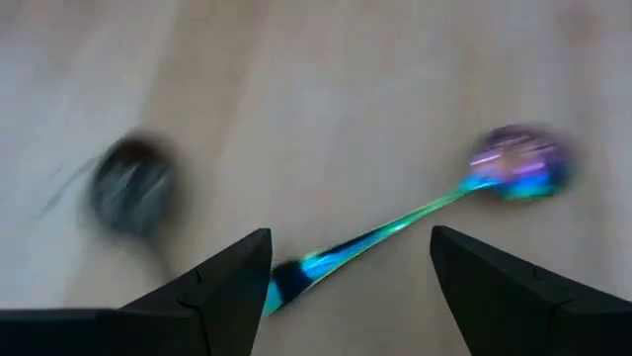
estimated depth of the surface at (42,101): 0.159m
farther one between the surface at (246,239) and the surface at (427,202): the surface at (427,202)
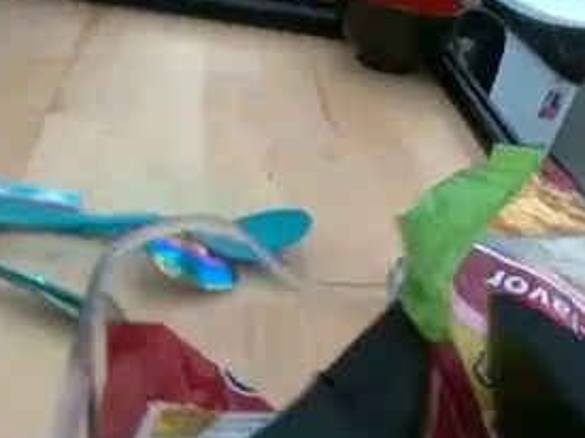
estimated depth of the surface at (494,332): 0.092m
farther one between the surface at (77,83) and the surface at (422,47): the surface at (422,47)
